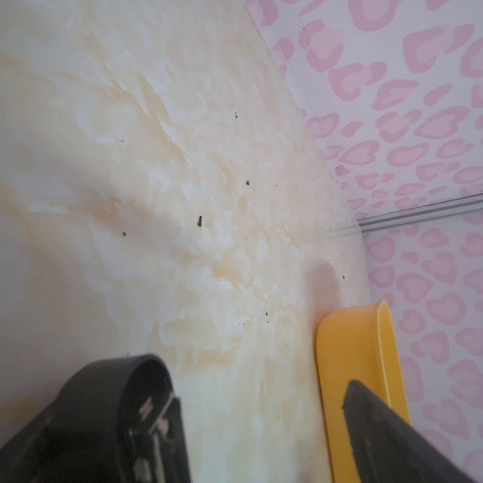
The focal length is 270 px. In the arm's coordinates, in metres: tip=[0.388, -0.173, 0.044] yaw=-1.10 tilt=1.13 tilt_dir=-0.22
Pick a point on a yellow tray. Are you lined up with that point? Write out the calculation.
Yellow tray: pixel (358, 353)
Spot straight below the gripper: (136, 385)
Error right in the image ~ 0.225 m
Error up in the image ~ 0.000 m
Image right, in the arm's axes = (cos(yaw), sin(yaw)) = (cos(-1.10), sin(-1.10)) = (0.454, -0.891)
Image up, in the arm's axes = (-sin(yaw), cos(yaw)) = (0.891, 0.454)
Move = error right * image right + error up * image up = 0.225 * (0.454, -0.891) + 0.000 * (0.891, 0.454) = (0.102, -0.200) m
Target = tip + move = (0.388, -0.173) + (0.102, -0.200) = (0.490, -0.373) m
Distance to move = sqrt(0.102**2 + (-0.200)**2) = 0.225 m
Lined up (within 0.02 m)? 0.225 >= 0.02, so no
